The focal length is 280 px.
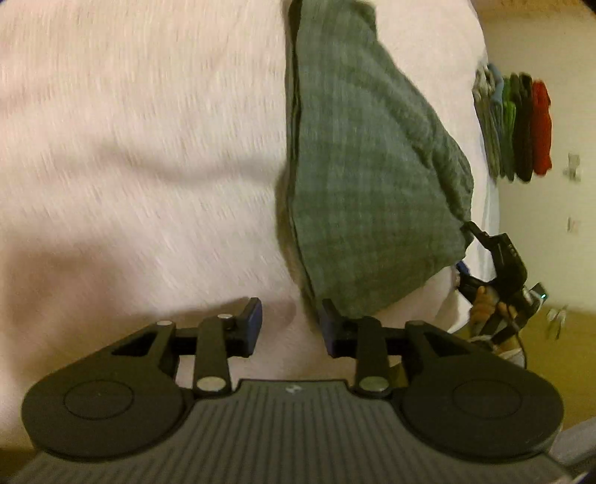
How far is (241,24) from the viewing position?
0.12 meters

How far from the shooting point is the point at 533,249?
3.617 feet

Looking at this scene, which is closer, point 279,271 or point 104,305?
point 104,305

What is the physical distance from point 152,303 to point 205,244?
0.130 feet

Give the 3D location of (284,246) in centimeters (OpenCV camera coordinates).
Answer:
(-0.6, 0.2, 16.5)

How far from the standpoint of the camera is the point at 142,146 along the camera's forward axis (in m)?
0.11

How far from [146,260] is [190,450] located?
9.5cm

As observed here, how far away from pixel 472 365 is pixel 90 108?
0.551 ft

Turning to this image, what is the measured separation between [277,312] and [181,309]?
0.06 m

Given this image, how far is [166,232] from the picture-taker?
120 mm

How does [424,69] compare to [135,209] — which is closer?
[135,209]

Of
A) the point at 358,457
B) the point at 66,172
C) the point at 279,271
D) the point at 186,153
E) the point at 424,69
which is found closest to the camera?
the point at 358,457

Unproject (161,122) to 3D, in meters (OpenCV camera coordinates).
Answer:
(-0.061, -0.055, 0.111)

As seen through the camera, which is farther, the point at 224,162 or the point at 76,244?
the point at 224,162

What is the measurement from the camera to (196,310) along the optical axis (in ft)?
0.44

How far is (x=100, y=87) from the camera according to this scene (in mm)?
88

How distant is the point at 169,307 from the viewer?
0.12m

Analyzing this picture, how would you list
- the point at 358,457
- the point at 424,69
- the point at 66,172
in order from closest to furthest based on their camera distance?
the point at 358,457
the point at 66,172
the point at 424,69

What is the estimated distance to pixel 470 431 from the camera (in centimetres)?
3.9

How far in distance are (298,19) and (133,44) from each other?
111 mm

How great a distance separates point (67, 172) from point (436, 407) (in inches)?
5.86

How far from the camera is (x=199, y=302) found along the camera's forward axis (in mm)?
136

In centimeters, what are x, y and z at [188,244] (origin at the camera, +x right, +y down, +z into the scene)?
(-5.0, 0.1, 12.8)
